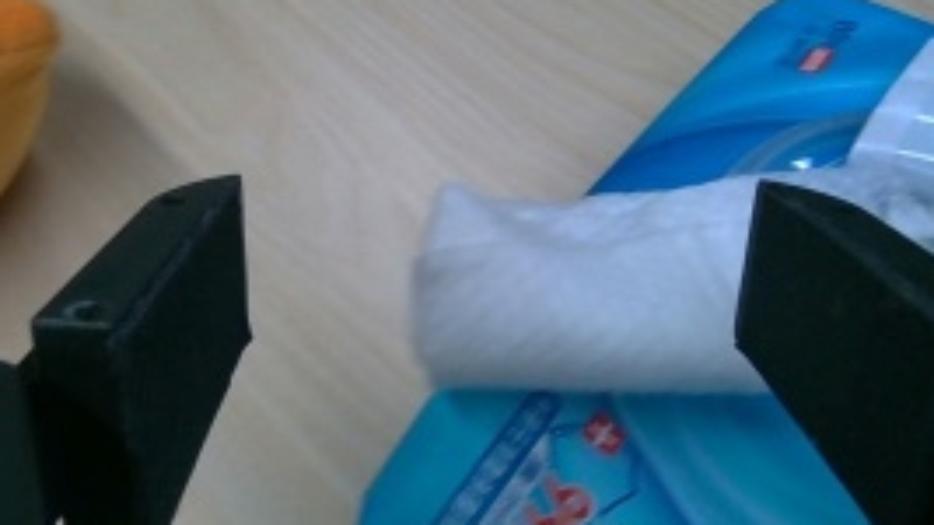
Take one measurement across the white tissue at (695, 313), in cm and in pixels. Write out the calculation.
Actual size ≈ 4.0 cm
Endpoints: (689, 186), (699, 389)
Size in the image = √((699 - 689)² + (389 - 186)²) = 203 px
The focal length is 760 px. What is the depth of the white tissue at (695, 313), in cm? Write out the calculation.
Distance from the camera = focal length · actual size / size in the image = 760 · 4.0 / 203 = 15.0 cm
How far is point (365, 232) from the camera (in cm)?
23.0
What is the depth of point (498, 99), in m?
0.267
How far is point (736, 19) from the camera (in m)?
0.302
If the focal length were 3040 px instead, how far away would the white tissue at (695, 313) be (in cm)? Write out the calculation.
Distance from the camera = focal length · actual size / size in the image = 3040 · 4.0 / 203 = 59.9 cm
